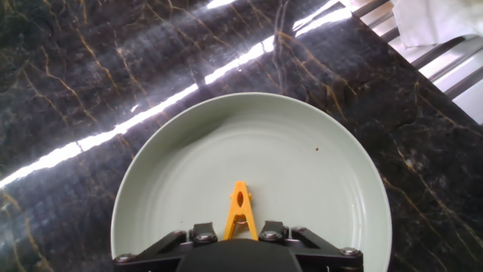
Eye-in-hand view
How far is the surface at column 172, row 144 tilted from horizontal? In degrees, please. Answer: Roughly 54 deg.
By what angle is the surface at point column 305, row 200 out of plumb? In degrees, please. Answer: Roughly 87 deg.
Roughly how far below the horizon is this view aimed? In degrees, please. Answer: Roughly 65 deg.
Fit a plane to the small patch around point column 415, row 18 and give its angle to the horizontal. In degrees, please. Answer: Roughly 7 deg.
